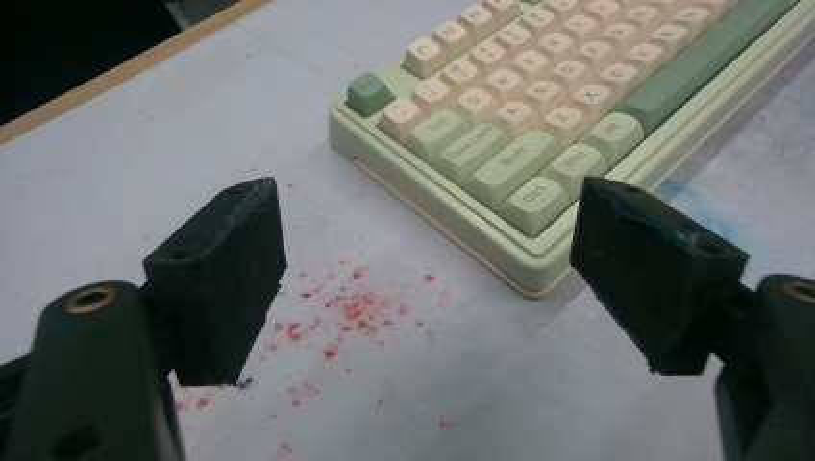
Direction check: does moving the Ctrl key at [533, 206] to the green space bar mean going left or right in the image?
A. right B. left
A.
The Ctrl key wider than 9 mm?
A. No B. Yes
B.
Which direction, right or left, would a robot push the keyboard at [552, 91] to get it to the green space bar?
A. right B. left
A.
When the green space bar is moved to the Ctrl key, is the motion up or down in the image?
A. down B. up
A.
